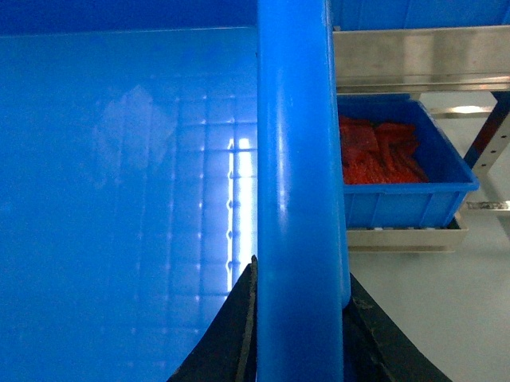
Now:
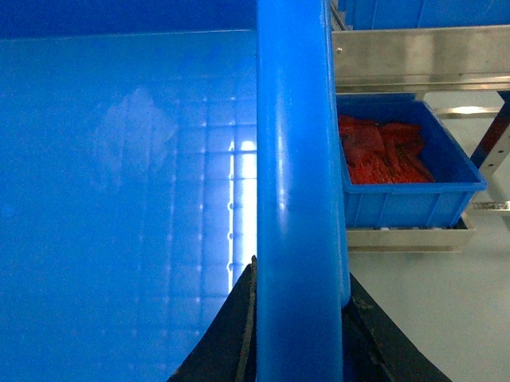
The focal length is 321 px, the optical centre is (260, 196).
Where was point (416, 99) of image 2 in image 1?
[410, 99]
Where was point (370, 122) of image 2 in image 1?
[364, 122]
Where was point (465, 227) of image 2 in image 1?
[458, 227]
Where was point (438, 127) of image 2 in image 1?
[432, 127]
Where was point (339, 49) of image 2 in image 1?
hidden
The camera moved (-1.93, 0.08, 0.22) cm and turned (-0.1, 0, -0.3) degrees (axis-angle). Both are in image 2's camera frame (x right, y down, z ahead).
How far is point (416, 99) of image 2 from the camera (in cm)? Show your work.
Match in image 1: (410, 99)
Lens distortion: small
Corrected for the turn = (410, 99) rotated by (0.1, 0, 0.3) degrees = (411, 99)
Disparity in x = 411 − 416 = -5 px, too small to triangulate
Depth ≈ 117.5 cm
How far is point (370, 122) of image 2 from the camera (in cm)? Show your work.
Match in image 1: (364, 122)
Lens distortion: small
Corrected for the turn = (364, 122) rotated by (0.1, 0, 0.3) degrees = (364, 122)
Disparity in x = 364 − 370 = -6 px, too small to triangulate
Depth ≈ 118.6 cm
